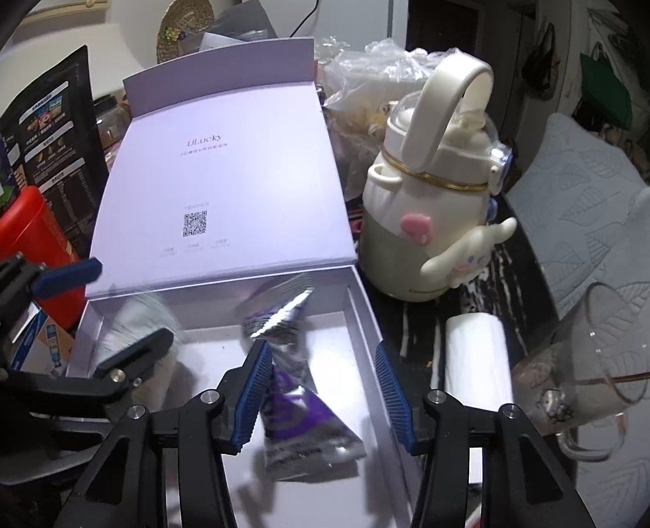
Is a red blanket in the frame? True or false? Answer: false
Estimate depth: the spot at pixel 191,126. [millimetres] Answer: 210 mm
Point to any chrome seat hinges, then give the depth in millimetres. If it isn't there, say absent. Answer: absent
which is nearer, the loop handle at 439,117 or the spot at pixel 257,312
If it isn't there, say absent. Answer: the loop handle at 439,117
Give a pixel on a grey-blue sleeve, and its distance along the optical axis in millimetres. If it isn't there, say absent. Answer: absent
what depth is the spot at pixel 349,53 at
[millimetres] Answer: 222 mm
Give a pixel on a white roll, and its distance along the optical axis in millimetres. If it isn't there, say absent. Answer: 477,360, 157 mm
